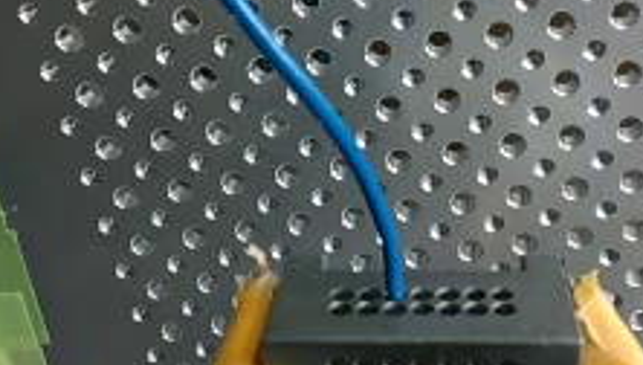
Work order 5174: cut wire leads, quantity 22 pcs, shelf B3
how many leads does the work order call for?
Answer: 22 pcs
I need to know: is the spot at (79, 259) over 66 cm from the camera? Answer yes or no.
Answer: No.
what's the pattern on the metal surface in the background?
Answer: It's covered in rows of round holes or dimples, with larger and smaller ones mixed.
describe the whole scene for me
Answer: A blue wire runs down from the top of the frame to a black block with two rows of holes. Yellowish-orange gripper tips sit on either side of the block. Behind it all is a dark grey metal surface dotted with round holes, and there's something green at the left edge.
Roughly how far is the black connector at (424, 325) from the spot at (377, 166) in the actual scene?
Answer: 19.5 cm.
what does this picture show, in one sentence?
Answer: A blue wire going into a black multi-hole block between two yellowish fingertips, above a grey dotted metal surface.
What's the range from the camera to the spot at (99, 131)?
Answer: 31.3 cm.
